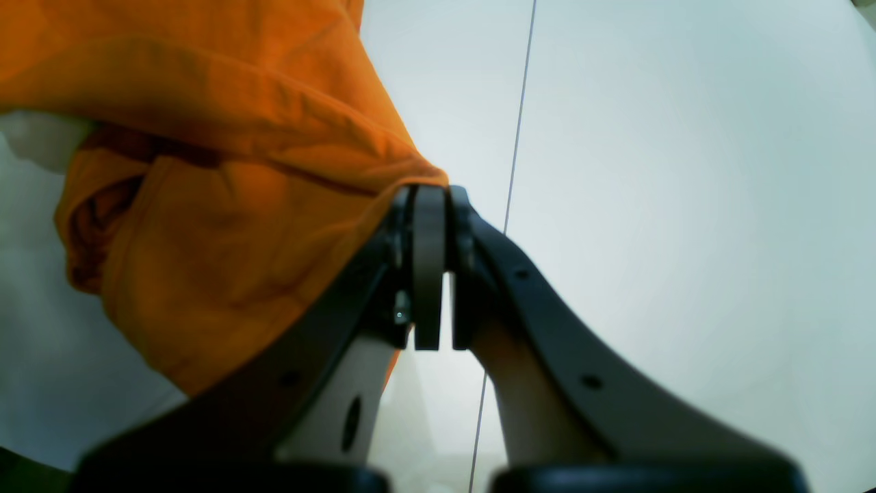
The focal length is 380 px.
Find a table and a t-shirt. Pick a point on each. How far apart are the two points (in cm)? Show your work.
Table: pixel (684, 206), depth ≈ 26.2 cm
T-shirt: pixel (206, 206), depth ≈ 18.1 cm
Gap across the image ≈ 28.4 cm
Depth gap = 26.2 - 18.1 = 8.1 cm
Total distance = √(gap across the image² + depth gap²) = √(28.4² + 8.1²) = 29.5 cm
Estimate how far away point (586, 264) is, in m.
0.247
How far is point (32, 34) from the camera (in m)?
0.182
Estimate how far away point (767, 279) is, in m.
0.272
